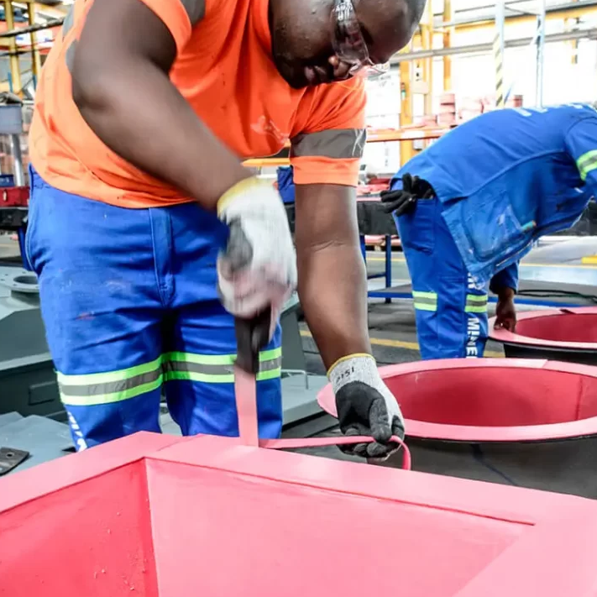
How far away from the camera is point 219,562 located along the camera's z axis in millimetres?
857

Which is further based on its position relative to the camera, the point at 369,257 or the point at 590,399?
the point at 369,257

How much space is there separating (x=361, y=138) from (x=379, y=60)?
0.30 m

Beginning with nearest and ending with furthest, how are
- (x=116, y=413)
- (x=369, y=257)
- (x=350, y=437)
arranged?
(x=350, y=437)
(x=116, y=413)
(x=369, y=257)

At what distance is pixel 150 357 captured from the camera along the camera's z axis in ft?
4.17

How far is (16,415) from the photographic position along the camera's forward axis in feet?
7.98

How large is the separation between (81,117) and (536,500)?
93 cm

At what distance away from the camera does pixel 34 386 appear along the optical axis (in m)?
2.67

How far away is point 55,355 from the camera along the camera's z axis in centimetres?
126

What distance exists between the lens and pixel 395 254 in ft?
28.1

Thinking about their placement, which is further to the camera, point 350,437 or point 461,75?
point 461,75

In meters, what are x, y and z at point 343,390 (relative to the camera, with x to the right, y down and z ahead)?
(0.08, 0.17, 1.31)

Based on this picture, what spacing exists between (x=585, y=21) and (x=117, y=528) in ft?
43.8

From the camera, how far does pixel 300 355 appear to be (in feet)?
11.2

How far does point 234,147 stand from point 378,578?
83 cm

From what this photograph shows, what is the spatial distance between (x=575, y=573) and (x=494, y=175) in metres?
2.00

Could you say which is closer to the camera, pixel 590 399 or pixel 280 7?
pixel 280 7

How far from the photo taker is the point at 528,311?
8.20 ft

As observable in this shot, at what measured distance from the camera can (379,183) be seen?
5.80 m

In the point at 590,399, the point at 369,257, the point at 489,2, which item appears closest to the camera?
the point at 590,399

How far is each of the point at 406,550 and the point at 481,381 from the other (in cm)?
123

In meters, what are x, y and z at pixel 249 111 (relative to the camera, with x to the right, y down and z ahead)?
(-0.09, -0.34, 1.26)

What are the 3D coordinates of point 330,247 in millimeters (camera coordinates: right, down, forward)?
(64, -103, 1403)
